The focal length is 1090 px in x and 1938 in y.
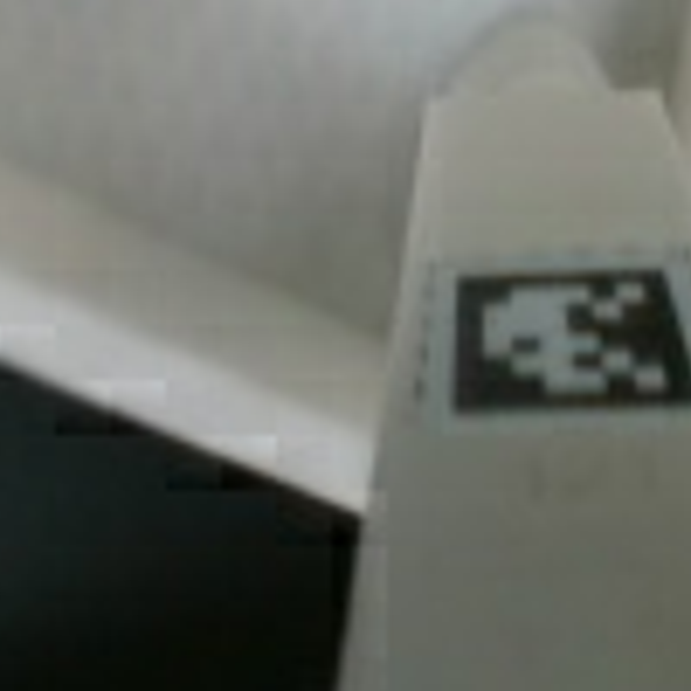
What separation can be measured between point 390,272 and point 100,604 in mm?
59

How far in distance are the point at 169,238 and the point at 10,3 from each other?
0.030 m

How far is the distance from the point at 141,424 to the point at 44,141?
1.17 inches

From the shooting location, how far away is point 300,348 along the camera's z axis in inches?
6.89

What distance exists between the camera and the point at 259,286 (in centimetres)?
17.9

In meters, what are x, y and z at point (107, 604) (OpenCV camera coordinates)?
(-0.040, 0.025, 0.193)

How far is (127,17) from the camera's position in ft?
0.564

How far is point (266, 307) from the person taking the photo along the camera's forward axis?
177 millimetres

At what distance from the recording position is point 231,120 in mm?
174

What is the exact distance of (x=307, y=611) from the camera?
0.192m

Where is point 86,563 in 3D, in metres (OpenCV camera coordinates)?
(-0.043, 0.020, 0.192)

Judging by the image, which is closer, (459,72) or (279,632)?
(459,72)

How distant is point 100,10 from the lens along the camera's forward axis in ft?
0.564

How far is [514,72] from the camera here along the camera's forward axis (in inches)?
6.62

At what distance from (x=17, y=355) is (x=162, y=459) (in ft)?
0.083

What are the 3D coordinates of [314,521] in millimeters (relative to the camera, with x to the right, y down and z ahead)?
(-5, 17, 189)

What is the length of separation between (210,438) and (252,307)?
14 mm

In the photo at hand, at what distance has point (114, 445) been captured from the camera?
0.188 m
